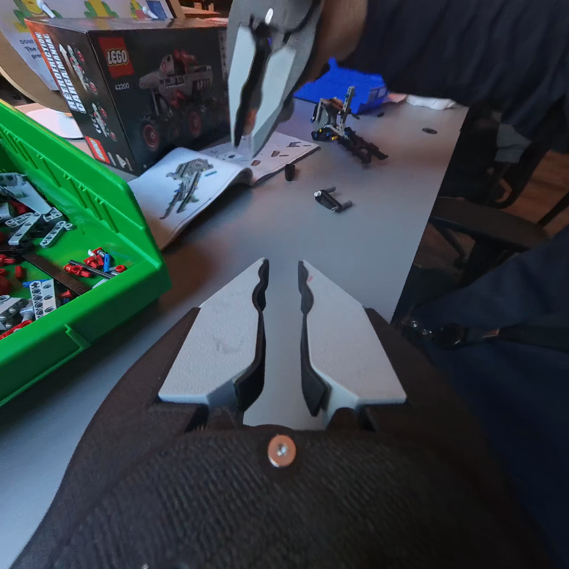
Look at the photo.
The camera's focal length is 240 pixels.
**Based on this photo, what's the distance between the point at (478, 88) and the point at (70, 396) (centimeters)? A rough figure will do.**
about 51 cm

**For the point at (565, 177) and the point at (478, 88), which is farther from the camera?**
the point at (565, 177)

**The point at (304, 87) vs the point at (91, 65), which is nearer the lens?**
the point at (91, 65)

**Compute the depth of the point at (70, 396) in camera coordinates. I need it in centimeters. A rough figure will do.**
about 16 cm

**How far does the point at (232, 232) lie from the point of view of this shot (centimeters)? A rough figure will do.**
about 27 cm

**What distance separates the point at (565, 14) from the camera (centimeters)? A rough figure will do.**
about 24 cm

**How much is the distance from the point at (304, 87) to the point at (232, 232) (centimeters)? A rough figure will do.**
about 58 cm

